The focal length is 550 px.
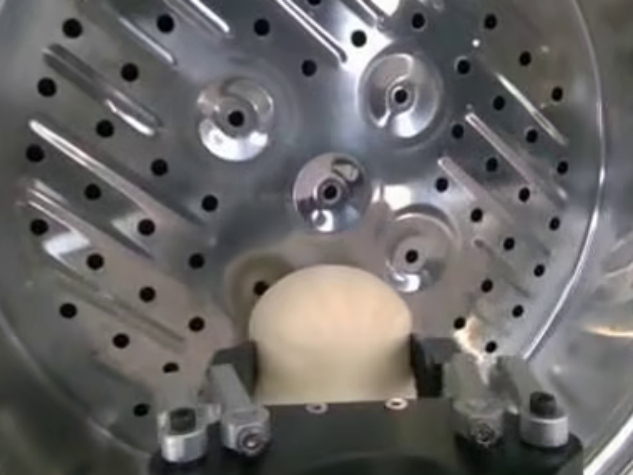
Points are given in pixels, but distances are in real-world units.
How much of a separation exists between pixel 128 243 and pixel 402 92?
0.129 m

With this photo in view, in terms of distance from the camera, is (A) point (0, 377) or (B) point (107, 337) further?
(B) point (107, 337)

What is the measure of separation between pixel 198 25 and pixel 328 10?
0.052 m

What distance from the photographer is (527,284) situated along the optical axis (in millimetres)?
274

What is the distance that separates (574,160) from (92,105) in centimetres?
21.7

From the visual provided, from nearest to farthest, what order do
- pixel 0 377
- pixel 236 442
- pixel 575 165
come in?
1. pixel 236 442
2. pixel 0 377
3. pixel 575 165

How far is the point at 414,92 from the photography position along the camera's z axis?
233 millimetres

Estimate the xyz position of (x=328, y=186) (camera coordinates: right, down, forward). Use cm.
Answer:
(0.5, -2.1, 23.3)

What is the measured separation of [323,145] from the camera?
0.748ft

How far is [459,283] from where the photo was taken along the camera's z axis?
0.262 meters

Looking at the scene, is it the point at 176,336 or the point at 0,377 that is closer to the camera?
the point at 0,377

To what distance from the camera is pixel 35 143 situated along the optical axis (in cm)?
19.9

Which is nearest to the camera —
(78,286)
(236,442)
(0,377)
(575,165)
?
(236,442)

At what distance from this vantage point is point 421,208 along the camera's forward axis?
0.247 metres

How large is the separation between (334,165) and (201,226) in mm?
61

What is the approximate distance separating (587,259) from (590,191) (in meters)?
0.034

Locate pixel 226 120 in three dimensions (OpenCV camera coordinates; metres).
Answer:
(-0.036, -0.047, 0.217)

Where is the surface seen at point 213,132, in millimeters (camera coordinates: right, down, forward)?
(-41, -42, 216)

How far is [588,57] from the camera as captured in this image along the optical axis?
0.248 meters

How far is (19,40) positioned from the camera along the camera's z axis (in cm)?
18.6

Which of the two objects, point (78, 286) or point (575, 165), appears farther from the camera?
point (575, 165)

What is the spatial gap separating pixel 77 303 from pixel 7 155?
62mm

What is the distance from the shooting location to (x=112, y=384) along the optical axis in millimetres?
229
